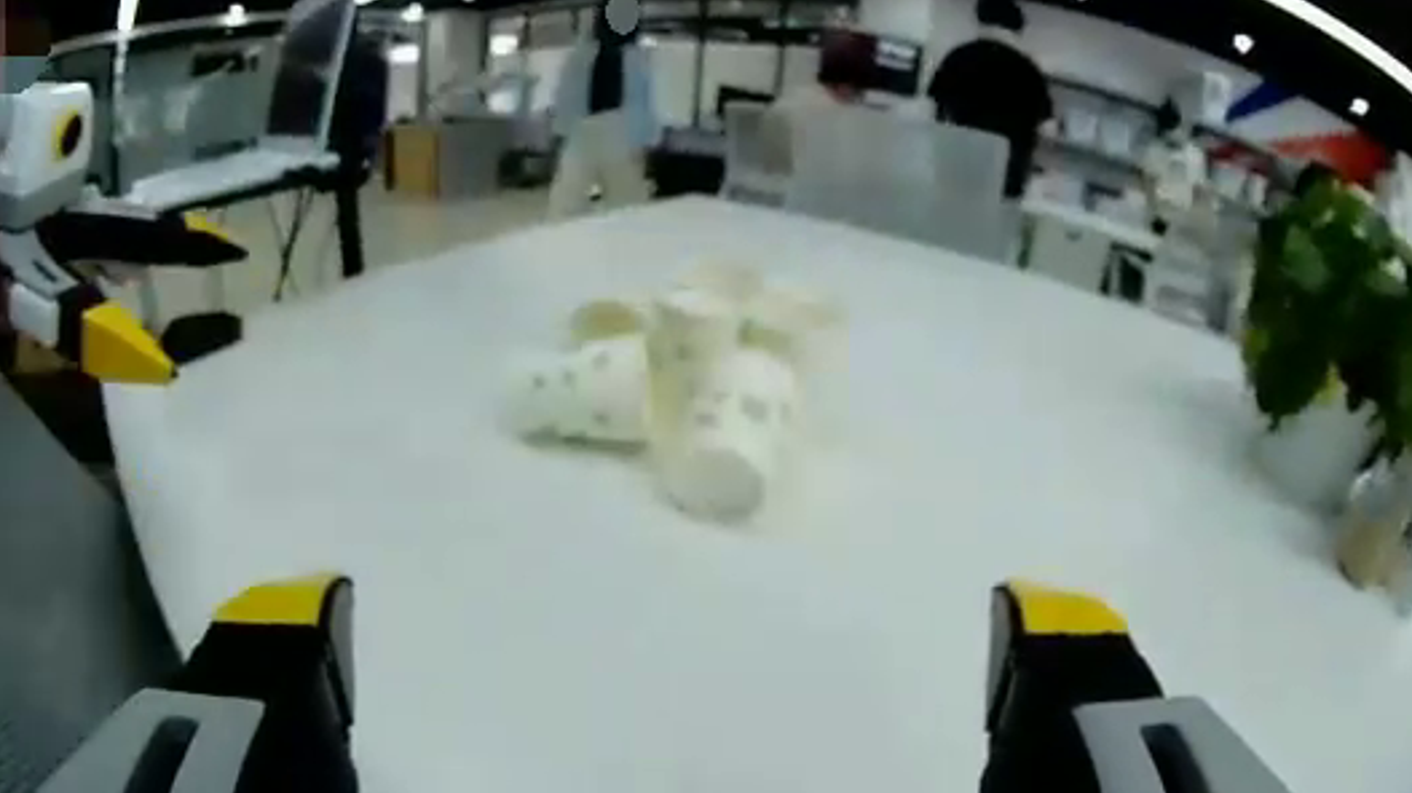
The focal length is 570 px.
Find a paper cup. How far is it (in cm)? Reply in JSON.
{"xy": [585, 395], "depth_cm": 33.4}
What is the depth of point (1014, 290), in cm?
80.9
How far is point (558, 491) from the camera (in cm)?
31.2
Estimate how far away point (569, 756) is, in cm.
16.4
